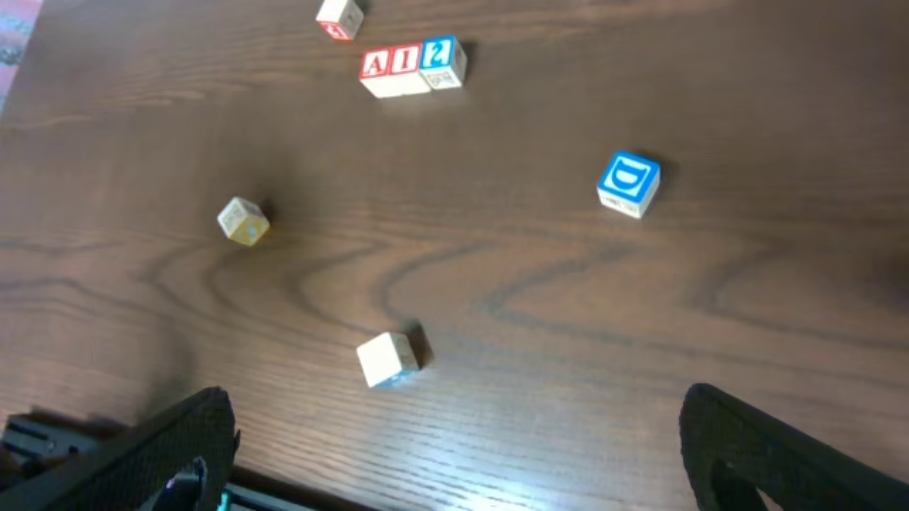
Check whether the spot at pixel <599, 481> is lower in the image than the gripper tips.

Yes

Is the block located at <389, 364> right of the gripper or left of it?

Left

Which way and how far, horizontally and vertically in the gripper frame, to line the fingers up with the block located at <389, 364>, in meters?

Left by 0.044 m; down by 0.134 m

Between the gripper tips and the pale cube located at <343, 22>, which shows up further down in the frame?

The gripper tips

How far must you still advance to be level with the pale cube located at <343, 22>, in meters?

Approx. 0.427 m

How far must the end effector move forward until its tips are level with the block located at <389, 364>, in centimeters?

Approx. 19.0 cm

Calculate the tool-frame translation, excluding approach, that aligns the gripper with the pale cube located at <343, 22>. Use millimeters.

Left by 108 mm; up by 91 mm

